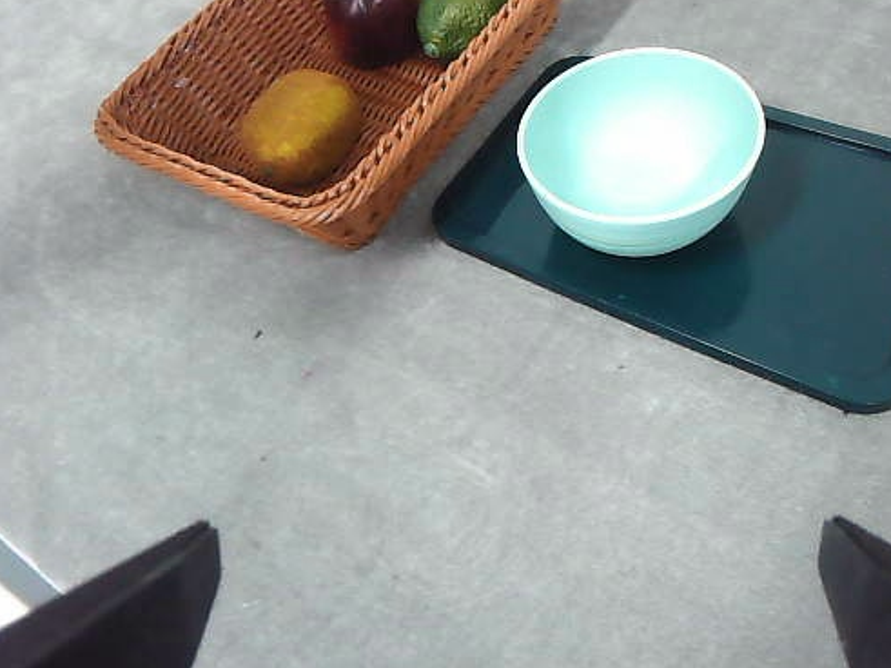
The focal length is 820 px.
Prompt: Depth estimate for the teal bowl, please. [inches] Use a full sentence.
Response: In this image, the depth of the teal bowl is roughly 17.8 inches.

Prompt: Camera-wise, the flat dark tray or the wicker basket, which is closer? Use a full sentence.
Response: Measured from the camera, the closer of the flat dark tray and the wicker basket is the flat dark tray.

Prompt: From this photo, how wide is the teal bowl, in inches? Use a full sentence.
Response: Side to side, the width of the teal bowl is about 4.8 inches.

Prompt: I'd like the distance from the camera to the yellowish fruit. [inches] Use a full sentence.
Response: Relative to the camera, the yellowish fruit sits at a depth of 17.7 inches.

